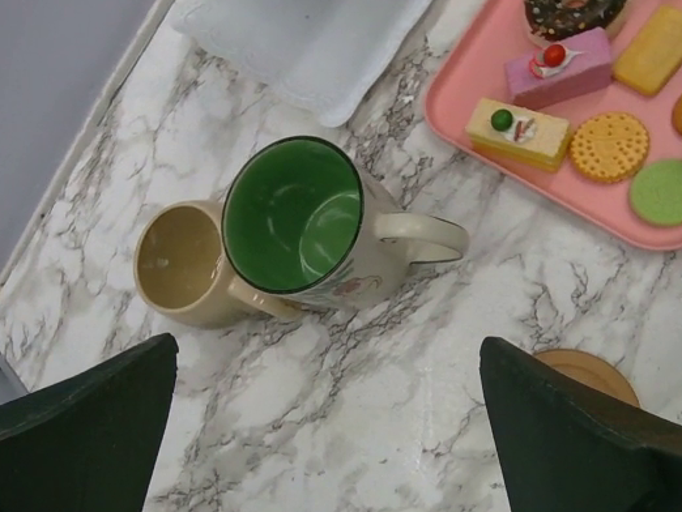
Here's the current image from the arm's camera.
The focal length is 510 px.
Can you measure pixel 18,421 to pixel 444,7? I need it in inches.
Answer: About 17.2 in.
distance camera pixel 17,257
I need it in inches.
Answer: About 24.0 in.
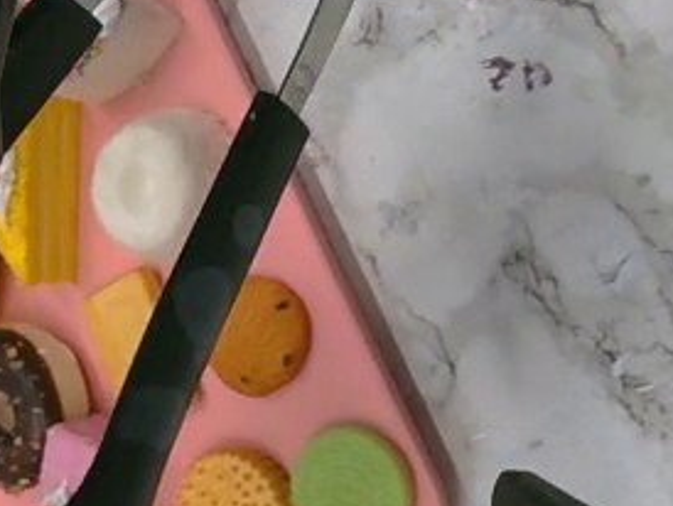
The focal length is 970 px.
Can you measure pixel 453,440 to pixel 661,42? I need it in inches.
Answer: About 5.2 in.
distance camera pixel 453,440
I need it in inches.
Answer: About 12.4 in.
